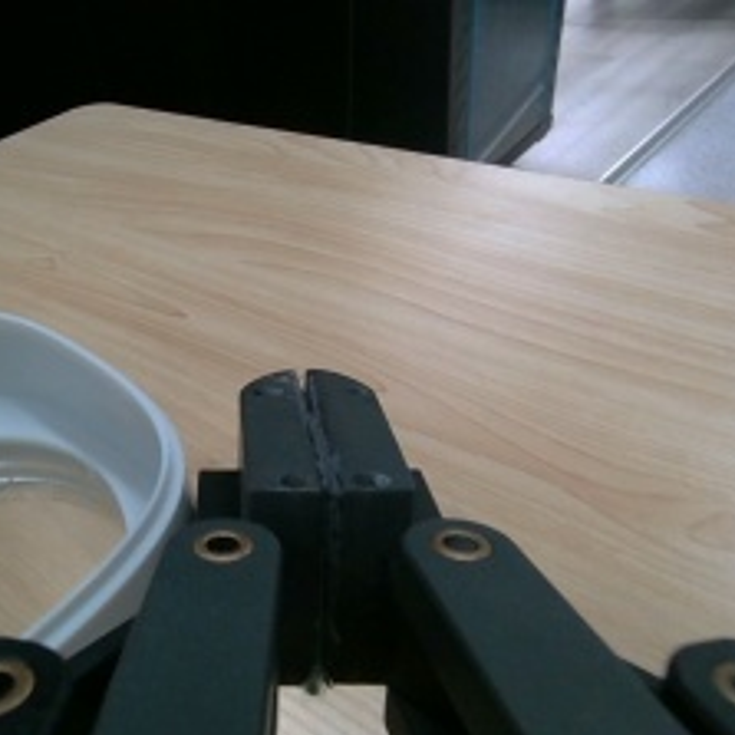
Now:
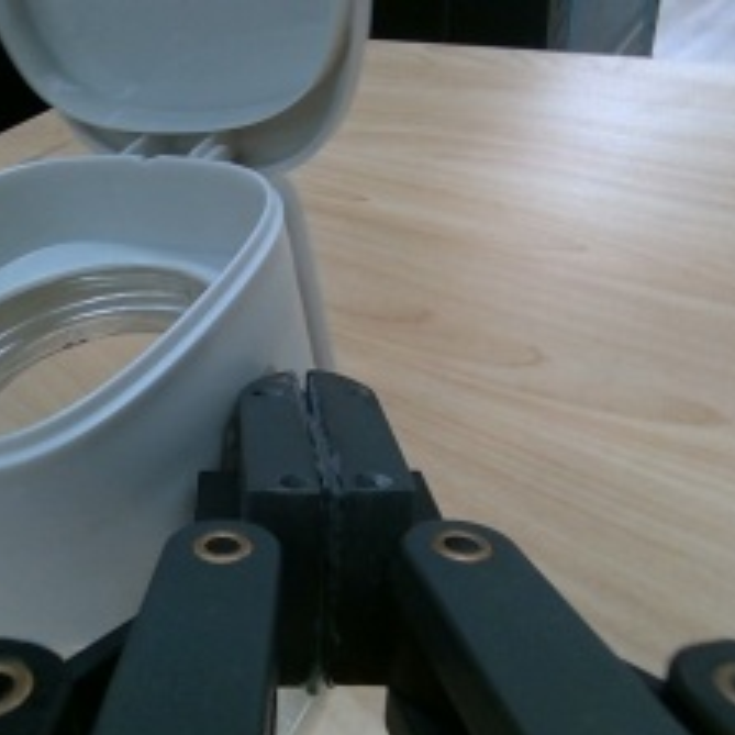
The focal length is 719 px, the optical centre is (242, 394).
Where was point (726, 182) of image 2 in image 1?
[536, 316]
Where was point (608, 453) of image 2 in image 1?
hidden
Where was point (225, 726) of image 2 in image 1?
on the gripper
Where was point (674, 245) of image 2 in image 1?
[474, 391]
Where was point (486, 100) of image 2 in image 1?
[326, 202]
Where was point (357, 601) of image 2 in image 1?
on the gripper
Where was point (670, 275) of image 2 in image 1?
[465, 428]
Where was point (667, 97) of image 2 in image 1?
[497, 210]
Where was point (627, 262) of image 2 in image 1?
[427, 409]
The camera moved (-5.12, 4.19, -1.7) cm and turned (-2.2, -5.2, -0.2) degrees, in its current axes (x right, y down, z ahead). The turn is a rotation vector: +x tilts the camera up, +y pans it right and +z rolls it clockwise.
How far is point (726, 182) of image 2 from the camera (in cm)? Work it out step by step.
In image 1: (536, 316)
Lens distortion: small
Corrected for the turn = (536, 316) rotated by (2.2, 5.2, 0.2) degrees = (617, 285)
Disparity in x = 617 - 726 = -109 px
Pixels from centre = 617 - 242 = 375 px
Depth = (focal length * move right - pixels from centre * move ahead) / disparity = (719 * (-5.12) - 375 * (-1.7)) / (-109) = (-3681.28 - (-637.5)) / (-109) = -3043.78 / (-109) = 27.9 cm
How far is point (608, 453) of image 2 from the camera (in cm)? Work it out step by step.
In image 1: hidden, so can't triangulate
Estimated depth ≈ 18.7 cm
